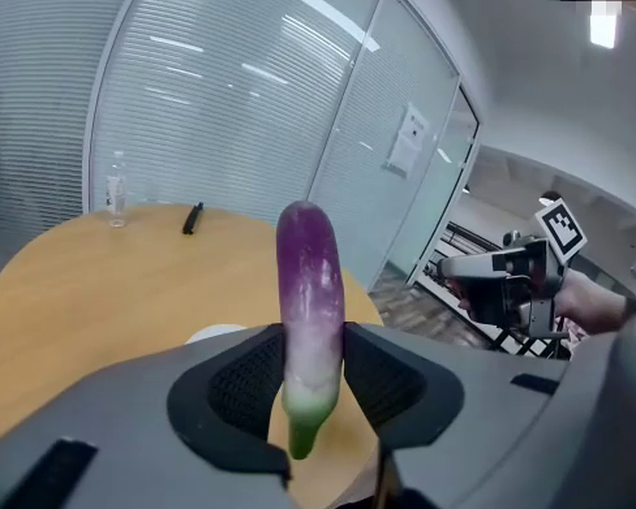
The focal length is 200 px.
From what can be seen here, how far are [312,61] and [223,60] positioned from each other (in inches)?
16.40

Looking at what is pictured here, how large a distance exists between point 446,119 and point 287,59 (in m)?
1.480

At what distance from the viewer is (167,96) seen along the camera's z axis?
49.7cm

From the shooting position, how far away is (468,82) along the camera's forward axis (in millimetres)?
1182

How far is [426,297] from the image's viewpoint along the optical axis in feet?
7.740

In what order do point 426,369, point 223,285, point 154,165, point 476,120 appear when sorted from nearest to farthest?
point 426,369 → point 223,285 → point 154,165 → point 476,120

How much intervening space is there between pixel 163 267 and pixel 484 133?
3.047 m

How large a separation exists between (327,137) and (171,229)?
866 millimetres

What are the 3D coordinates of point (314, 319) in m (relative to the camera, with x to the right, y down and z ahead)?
(-0.002, 0.038, 0.114)

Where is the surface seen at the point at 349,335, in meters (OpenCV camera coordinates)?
(0.019, 0.048, 0.114)

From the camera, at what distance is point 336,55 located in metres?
0.698

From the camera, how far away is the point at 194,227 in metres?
0.626

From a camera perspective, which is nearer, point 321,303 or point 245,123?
point 321,303

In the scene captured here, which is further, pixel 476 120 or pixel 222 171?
pixel 476 120

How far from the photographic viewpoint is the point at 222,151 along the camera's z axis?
2.406ft

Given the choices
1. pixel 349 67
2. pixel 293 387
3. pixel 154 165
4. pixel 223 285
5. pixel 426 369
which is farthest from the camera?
pixel 349 67

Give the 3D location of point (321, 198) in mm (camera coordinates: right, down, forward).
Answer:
(20, -332, 1135)

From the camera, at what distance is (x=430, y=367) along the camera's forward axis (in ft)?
0.232

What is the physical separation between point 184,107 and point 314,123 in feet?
2.014

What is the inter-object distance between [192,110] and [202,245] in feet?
1.862

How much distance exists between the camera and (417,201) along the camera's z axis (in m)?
1.698

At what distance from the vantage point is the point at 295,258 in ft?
0.399

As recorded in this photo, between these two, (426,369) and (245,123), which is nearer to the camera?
(426,369)
